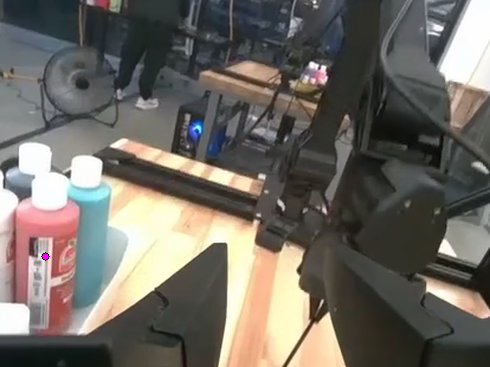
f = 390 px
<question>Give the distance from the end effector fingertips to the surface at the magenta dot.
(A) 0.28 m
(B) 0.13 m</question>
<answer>(A) 0.28 m</answer>
